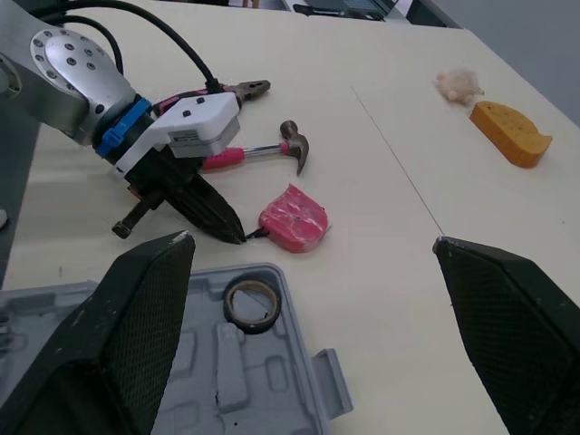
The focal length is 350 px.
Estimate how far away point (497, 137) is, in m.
0.493
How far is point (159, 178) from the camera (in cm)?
26.9
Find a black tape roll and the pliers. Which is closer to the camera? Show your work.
Black tape roll: pixel (250, 326), depth: about 25.5 cm
Pliers: pixel (246, 91), depth: about 44.0 cm
Comparison: 25.5 < 44.0
Answer: black tape roll
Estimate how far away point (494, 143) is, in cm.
50.0
